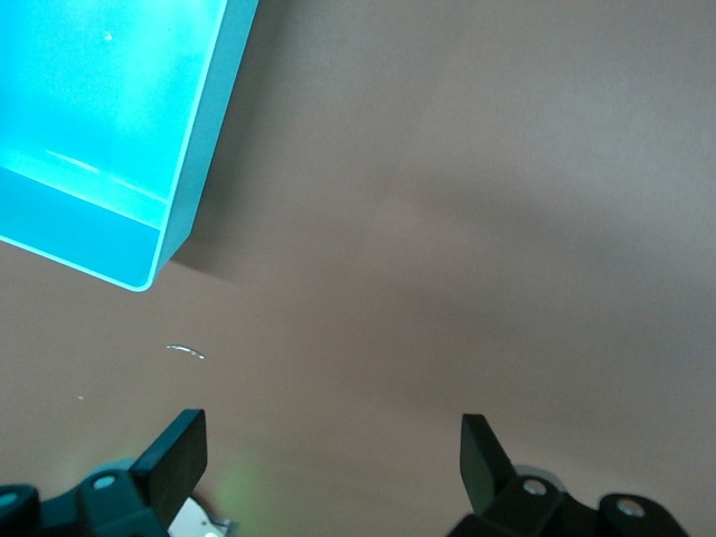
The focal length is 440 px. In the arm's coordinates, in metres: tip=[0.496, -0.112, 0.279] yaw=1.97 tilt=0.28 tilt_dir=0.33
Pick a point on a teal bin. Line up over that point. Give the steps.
Teal bin: at (115, 86)
Where the gripper would land: (355, 233)
Error right in the picture ≈ -0.209 m
Error up in the picture ≈ 0.139 m
Picture right, in the arm's axes = (cos(yaw), sin(yaw)) = (cos(1.97), sin(1.97)) = (-0.389, 0.921)
Picture up, in the arm's axes = (-sin(yaw), cos(yaw)) = (-0.921, -0.389)
Move = error right * picture right + error up * picture up = -0.209 * (-0.389, 0.921) + 0.139 * (-0.921, -0.389) = (-0.047, -0.247) m
New position = tip + move = (0.496, -0.112) + (-0.047, -0.247) = (0.449, -0.359) m
Length of the move = sqrt((-0.047)^2 + (-0.247)^2) = 0.251 m
Lined up already (within 0.02 m)? 0.251 >= 0.02, so no
